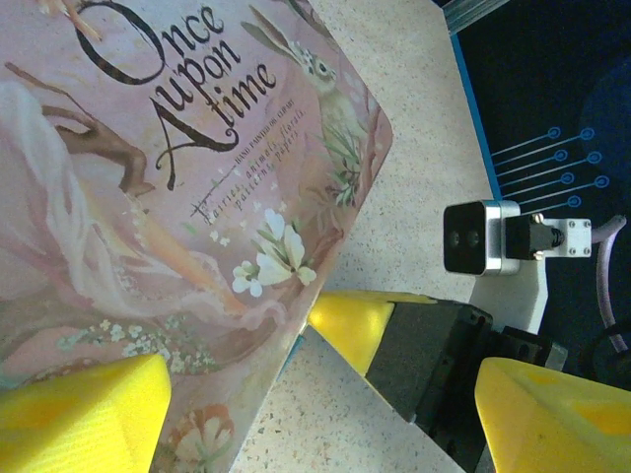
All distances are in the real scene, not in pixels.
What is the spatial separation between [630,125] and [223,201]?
626 millimetres

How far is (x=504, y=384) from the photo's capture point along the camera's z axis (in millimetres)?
79

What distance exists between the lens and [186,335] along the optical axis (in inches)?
4.41

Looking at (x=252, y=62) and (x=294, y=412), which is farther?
(x=294, y=412)

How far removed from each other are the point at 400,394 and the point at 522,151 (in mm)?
575

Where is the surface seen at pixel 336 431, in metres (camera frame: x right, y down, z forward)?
(0.014, 0.131, 0.257)

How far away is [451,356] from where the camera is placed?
185 mm

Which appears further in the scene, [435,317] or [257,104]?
[435,317]

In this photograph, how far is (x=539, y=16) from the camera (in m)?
0.591

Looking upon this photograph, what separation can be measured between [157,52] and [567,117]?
2.081ft

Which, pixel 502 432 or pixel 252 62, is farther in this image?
pixel 252 62

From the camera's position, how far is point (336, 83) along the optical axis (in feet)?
0.653

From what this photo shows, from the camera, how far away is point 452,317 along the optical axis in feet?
0.592

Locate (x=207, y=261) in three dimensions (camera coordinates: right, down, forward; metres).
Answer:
(-0.034, 0.008, 0.123)

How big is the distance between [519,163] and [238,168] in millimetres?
610

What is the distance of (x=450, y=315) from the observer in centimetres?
18.0

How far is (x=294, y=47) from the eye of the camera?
18.1 centimetres

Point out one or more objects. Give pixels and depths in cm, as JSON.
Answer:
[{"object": "pink tin", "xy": [149, 197], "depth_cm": 11.4}]
